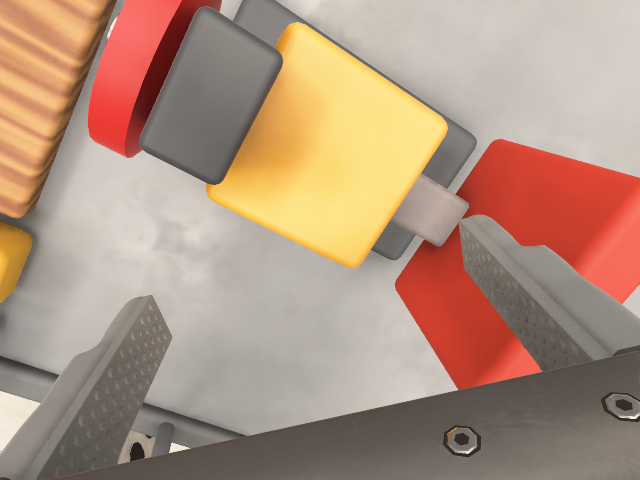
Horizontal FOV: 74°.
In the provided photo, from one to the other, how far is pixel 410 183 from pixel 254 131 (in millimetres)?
71

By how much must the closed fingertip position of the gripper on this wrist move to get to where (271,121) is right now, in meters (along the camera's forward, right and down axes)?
(0.015, -0.015, -0.062)

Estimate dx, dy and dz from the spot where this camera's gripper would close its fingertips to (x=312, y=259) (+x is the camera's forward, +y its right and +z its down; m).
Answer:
(0.211, -0.002, 0.002)

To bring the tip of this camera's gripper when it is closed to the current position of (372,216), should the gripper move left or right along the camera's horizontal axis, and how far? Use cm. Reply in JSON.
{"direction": "right", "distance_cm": 2.8}

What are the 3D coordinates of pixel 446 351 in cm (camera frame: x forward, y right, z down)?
(19.6, 5.9, 5.2)

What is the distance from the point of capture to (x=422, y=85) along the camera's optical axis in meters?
0.321

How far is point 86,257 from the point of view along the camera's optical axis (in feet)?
1.102

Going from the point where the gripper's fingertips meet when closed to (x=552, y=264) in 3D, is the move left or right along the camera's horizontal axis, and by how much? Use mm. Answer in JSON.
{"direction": "right", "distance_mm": 63}

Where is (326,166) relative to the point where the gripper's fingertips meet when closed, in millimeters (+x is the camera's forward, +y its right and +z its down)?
(25, 7, -46)

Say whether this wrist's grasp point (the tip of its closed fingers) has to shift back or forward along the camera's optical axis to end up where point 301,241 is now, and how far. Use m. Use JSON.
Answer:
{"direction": "forward", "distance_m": 0.037}

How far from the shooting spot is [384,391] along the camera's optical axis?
0.429 m

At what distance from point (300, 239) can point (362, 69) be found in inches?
2.95

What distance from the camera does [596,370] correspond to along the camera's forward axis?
2.33 inches

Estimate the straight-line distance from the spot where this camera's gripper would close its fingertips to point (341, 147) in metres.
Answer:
0.059

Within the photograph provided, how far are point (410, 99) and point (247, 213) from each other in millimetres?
83

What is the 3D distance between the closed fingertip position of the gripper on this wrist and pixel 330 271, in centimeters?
21.9

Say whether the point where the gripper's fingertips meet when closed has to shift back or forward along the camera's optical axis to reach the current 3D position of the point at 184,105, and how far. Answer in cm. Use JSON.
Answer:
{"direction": "back", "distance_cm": 1.9}

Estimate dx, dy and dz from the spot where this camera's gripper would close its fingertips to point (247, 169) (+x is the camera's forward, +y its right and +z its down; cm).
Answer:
(2.1, -2.6, -4.4)

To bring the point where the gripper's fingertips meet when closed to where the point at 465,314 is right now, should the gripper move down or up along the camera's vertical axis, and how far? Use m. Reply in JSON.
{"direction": "down", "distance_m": 0.020}

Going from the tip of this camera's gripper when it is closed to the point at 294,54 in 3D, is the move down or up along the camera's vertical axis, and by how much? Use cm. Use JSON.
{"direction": "up", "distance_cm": 8.5}
